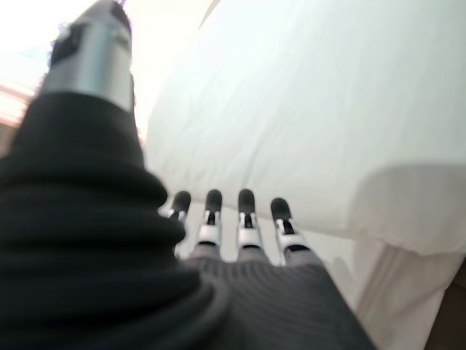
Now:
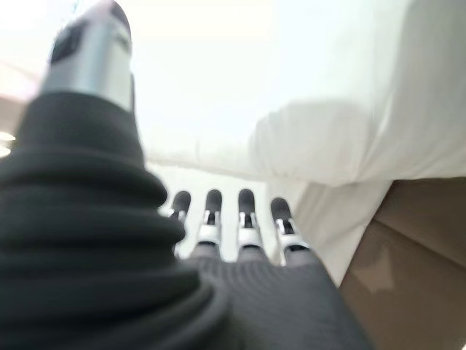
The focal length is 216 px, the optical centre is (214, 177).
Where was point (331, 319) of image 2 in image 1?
on the gripper
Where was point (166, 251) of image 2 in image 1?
on the gripper
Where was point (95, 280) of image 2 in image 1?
on the gripper
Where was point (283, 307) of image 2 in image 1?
on the gripper
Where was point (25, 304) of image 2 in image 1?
on the gripper
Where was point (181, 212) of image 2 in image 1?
on the gripper
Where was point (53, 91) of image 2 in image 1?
on the gripper
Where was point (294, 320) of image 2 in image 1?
on the gripper
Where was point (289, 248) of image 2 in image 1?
on the gripper
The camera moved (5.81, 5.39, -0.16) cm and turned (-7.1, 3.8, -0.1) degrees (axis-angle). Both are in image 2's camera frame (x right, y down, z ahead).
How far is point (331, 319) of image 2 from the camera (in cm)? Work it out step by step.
In image 1: it moves with the camera, so can't triangulate
Estimated depth ≈ 6.3 cm
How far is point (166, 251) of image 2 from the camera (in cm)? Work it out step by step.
In image 1: it moves with the camera, so can't triangulate
Estimated depth ≈ 6.3 cm
